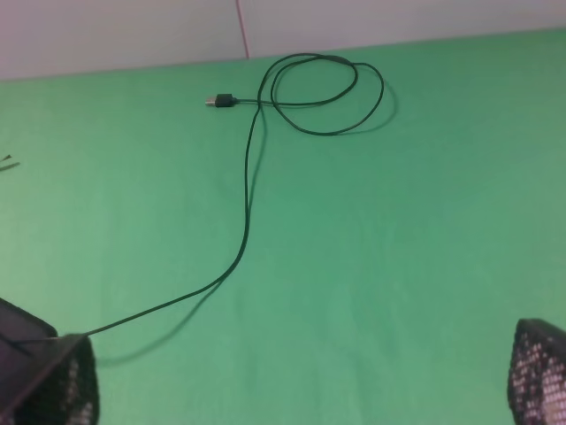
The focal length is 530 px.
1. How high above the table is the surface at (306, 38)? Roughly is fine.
24mm
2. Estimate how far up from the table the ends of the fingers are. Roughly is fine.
248mm
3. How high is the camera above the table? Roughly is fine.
357mm
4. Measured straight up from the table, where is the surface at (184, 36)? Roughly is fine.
43mm
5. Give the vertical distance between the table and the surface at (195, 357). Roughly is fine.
0mm
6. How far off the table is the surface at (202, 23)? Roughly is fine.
58mm
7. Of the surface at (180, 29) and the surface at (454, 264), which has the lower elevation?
The surface at (454, 264)
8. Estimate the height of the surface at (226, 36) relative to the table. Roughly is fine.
38mm
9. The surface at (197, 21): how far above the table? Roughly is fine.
61mm
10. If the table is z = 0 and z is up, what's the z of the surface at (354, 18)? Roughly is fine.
42mm
